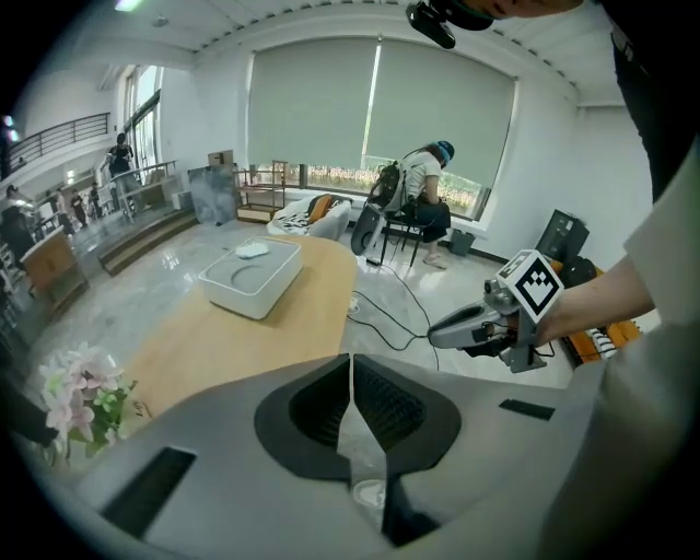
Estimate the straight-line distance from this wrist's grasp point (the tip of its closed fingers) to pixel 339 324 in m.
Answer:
0.307

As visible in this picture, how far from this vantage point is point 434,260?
1656mm

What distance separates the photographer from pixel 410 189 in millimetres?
1128

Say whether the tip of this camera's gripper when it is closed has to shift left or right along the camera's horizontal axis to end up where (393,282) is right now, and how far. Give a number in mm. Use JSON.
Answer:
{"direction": "right", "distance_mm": 347}

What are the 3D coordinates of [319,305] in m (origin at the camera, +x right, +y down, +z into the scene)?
(-0.088, 0.082, 0.447)

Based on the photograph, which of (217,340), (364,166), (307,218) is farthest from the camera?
(364,166)

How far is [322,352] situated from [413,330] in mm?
838

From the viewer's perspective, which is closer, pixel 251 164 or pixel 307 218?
pixel 307 218

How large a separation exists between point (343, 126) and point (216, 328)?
241.7cm

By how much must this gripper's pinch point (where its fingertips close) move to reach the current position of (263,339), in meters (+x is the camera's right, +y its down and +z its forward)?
(-0.211, 0.093, 0.229)

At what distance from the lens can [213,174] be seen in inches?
61.01

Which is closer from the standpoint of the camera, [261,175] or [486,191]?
[486,191]

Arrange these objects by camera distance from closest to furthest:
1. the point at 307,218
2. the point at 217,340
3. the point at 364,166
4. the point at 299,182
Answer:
the point at 217,340 < the point at 307,218 < the point at 364,166 < the point at 299,182

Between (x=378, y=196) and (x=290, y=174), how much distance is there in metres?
1.700

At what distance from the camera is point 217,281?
0.339 m

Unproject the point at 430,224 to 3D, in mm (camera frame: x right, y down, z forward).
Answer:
(695, -455, 1345)

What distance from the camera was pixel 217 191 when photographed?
169.3 cm

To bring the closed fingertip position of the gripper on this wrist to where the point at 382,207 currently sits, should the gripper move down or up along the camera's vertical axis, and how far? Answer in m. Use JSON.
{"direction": "up", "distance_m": 0.620}

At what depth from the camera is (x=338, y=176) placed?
7.149ft

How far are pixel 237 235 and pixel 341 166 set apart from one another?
1.591 metres

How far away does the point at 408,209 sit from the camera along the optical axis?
3.895 feet

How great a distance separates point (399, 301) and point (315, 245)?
78.6cm

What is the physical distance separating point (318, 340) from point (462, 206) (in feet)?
8.877

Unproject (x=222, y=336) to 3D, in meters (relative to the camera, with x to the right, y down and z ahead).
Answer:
(-0.307, 0.144, 0.321)

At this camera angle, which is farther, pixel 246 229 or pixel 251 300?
pixel 246 229

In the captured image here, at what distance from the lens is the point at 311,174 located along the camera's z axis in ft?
7.230

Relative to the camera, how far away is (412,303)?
47.63 inches
